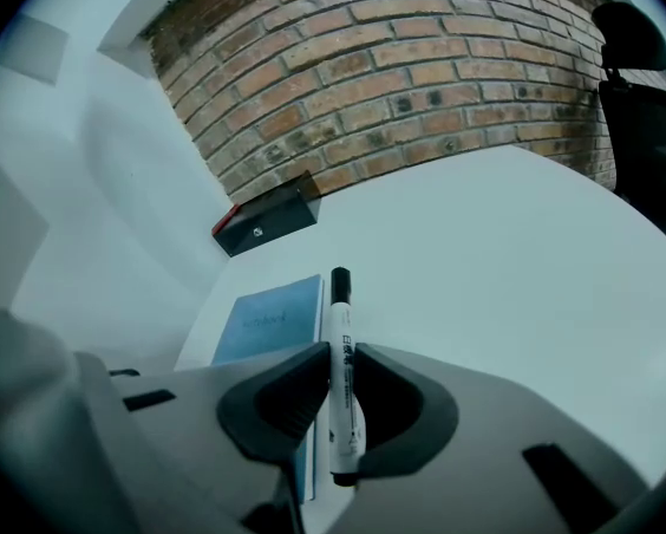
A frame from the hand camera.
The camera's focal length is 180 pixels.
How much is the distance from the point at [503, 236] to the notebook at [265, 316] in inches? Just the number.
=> 11.6
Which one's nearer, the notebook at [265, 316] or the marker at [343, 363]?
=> marker
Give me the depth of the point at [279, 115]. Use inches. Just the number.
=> 12.5
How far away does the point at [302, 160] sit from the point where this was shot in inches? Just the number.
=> 15.3
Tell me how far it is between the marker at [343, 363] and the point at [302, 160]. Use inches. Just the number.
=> 17.1
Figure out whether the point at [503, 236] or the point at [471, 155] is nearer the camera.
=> point at [503, 236]
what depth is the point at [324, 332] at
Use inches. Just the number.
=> 6.7
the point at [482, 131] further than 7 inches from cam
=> Yes
